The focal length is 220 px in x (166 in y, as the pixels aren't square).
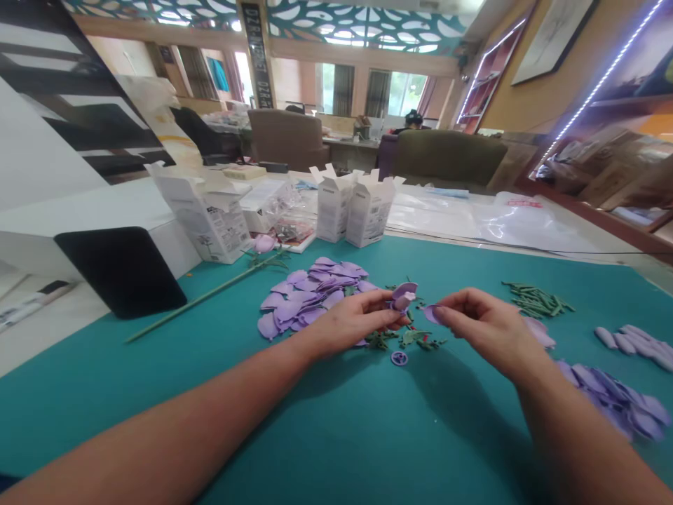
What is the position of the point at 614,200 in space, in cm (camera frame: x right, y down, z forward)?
(101.4, -25.6, 66.9)

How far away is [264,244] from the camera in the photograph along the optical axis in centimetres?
44.9

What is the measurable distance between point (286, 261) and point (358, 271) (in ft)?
0.540

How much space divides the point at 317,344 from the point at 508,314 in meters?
0.192

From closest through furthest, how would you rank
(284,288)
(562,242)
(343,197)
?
(284,288), (343,197), (562,242)

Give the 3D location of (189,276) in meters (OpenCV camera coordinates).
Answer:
(-0.272, 0.061, 0.458)

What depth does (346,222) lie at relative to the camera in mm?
541

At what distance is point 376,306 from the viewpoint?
0.284 m

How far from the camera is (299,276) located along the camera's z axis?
0.451 m

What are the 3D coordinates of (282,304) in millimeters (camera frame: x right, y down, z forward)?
(-84, 112, 372)

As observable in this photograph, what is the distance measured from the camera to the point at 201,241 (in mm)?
453

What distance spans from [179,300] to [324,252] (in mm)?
289

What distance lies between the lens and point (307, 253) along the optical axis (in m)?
0.536

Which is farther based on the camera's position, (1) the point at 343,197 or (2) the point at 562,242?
(2) the point at 562,242

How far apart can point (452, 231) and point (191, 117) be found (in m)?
3.155

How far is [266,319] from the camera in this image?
0.354 meters

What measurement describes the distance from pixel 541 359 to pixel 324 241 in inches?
19.45

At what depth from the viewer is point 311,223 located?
615 mm

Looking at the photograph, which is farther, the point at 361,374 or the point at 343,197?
the point at 343,197

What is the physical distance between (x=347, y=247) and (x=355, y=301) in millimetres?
336

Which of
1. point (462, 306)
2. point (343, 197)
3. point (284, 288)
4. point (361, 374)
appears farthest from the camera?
point (343, 197)

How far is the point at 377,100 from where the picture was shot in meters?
5.144
